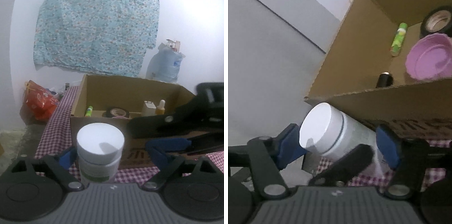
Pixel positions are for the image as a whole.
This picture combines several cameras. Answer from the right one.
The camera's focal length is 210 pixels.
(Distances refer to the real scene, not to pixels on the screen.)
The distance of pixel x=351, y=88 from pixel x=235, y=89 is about 91 centimeters.
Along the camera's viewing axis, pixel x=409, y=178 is 7 centimeters out.
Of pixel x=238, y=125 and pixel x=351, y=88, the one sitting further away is pixel x=238, y=125.
